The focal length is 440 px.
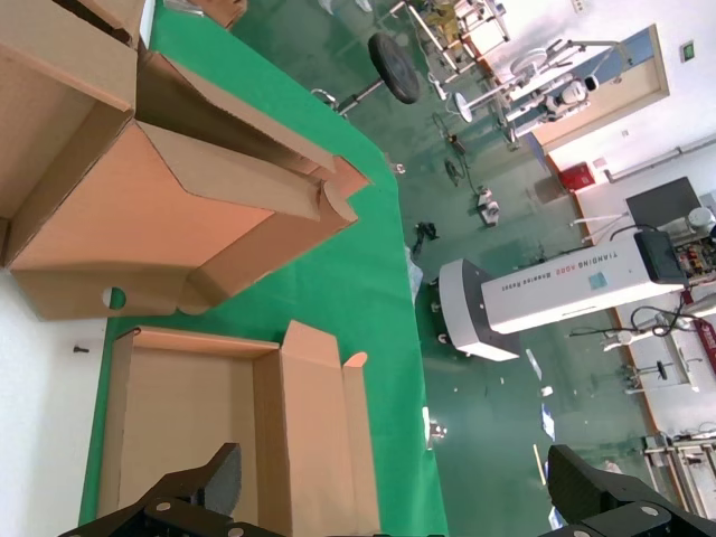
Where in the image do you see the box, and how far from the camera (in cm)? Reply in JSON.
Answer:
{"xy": [185, 420], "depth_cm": 47.1}

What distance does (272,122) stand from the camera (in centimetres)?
36.5

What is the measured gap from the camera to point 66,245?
1.237ft

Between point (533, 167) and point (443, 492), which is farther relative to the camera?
point (533, 167)

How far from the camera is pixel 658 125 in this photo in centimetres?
628.4

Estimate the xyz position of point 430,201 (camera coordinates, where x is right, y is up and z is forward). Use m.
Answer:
(0.518, 0.515, 3.267)

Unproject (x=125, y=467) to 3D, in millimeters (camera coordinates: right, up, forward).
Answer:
(-222, -185, 410)

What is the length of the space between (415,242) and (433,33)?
260.7 cm

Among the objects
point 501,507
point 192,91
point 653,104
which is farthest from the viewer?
point 653,104

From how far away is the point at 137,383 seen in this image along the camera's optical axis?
44.5 centimetres

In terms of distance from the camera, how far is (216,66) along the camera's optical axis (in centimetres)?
69.8

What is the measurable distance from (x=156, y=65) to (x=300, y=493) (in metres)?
0.45

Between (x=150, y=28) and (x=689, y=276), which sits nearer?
(x=150, y=28)

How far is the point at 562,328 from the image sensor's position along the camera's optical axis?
476.2 cm

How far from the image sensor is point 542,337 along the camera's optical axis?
4.13m

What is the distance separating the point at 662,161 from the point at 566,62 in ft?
7.74

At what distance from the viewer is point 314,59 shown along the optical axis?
2.68 m

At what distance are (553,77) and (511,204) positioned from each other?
2.05m
